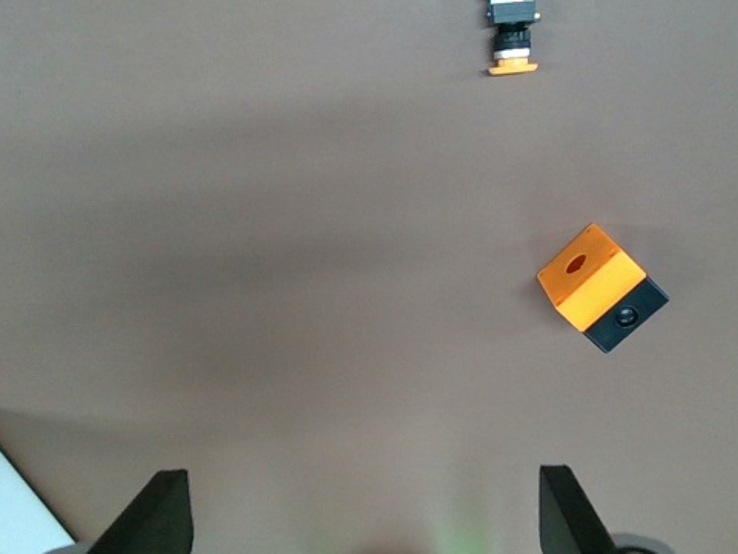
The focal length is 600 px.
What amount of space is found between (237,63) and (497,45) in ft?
0.692

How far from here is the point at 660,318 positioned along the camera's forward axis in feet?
1.829

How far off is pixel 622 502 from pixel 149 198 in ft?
1.912

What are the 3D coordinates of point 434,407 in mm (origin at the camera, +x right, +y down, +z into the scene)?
(68, 133, 606)

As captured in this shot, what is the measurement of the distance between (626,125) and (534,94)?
0.085 metres

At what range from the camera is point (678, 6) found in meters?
0.452

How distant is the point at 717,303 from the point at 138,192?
546 mm

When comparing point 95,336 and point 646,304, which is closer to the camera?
point 646,304

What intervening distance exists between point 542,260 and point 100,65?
0.414m

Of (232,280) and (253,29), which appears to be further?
(232,280)

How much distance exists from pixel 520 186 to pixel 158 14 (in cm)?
33.0

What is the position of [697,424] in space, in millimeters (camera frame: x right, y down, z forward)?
(343, 154, 602)

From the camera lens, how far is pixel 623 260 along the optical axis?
1.521 ft

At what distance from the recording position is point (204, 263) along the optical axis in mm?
555

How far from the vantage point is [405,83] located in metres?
0.486

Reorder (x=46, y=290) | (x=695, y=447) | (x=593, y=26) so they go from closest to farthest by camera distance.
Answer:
1. (x=593, y=26)
2. (x=46, y=290)
3. (x=695, y=447)

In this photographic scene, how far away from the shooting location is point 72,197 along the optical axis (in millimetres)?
536

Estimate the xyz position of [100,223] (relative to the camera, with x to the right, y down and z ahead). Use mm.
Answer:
(-241, -49, 545)

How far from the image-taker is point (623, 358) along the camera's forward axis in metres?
0.576

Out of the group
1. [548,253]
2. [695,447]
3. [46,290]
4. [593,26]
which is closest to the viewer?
[593,26]

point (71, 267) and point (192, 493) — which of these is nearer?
point (71, 267)

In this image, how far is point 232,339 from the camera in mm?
585

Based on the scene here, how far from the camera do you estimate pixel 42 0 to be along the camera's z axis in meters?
0.475
